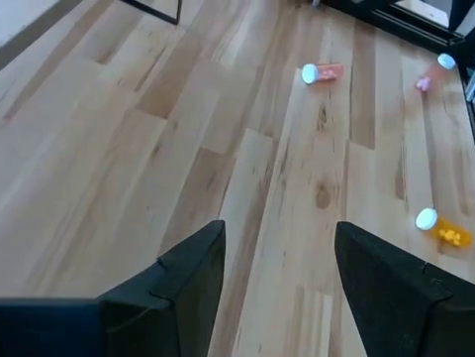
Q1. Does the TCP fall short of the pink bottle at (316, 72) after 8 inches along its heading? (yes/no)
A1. yes

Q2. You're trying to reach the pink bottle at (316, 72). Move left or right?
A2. right

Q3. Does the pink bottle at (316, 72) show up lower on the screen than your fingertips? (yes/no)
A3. no

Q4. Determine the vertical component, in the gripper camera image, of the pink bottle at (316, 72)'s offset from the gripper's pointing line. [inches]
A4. up by 1.8

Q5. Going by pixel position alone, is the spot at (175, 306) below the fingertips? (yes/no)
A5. yes

